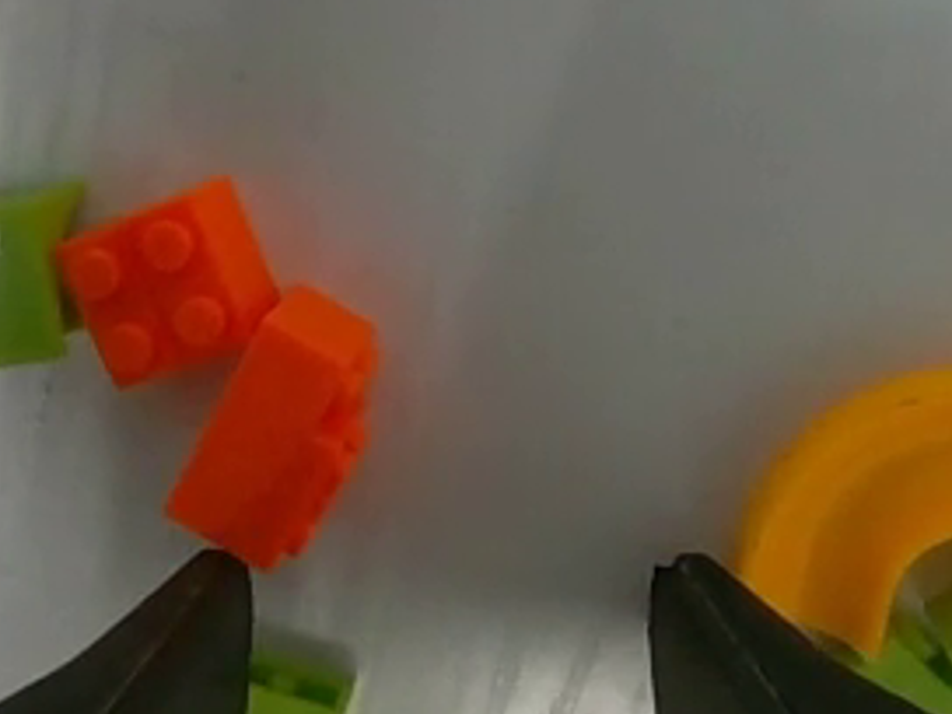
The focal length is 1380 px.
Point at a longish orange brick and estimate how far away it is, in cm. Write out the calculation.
Position in the image: (274, 425)
Edge pixels: (225, 547), (351, 313)
Span in the image = sqrt((351 - 225)**2 + (547 - 313)**2) = 266 px
Physical span ~ 2.7 cm
Distance from the camera = focal length * physical span / span in the image = 1380 * 2.7 / 266 = 14.0 cm
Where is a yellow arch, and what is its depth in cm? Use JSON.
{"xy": [922, 470], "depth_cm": 13.9}
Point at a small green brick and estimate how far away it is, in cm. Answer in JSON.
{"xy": [299, 712], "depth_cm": 15.4}
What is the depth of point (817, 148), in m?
0.135
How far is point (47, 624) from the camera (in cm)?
15.8
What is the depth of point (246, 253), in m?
0.140
